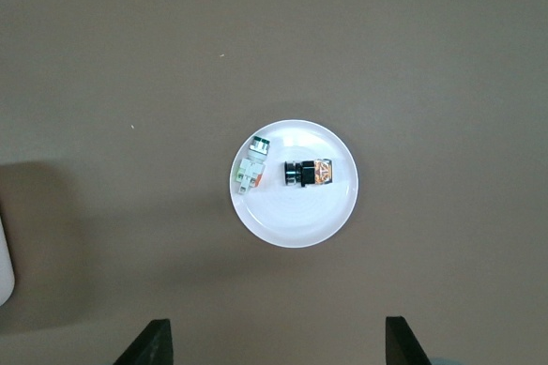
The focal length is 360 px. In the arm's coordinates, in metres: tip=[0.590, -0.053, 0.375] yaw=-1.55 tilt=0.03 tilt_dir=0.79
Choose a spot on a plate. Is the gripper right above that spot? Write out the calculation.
Plate: at (286, 215)
Going straight down, the gripper lands at: (298, 208)
Gap right in the image ≈ -0.017 m
Gap up in the image ≈ -0.009 m
Image right, in the arm's axes = (cos(yaw), sin(yaw)) = (cos(-1.55), sin(-1.55)) = (0.021, -1.000)
Image up, in the arm's axes = (-sin(yaw), cos(yaw)) = (1.000, 0.021)
Move = gap right * image right + gap up * image up = -0.017 * (0.021, -1.000) + (-0.009) * (1.000, 0.021) = (-0.009, 0.017) m
New position = tip + move = (0.590, -0.053) + (-0.009, 0.017) = (0.581, -0.036) m
Length of the move = sqrt((-0.009)^2 + 0.017^2) = 0.019 m
Lined up (within 0.02 m)? 0.019 < 0.02, so yes
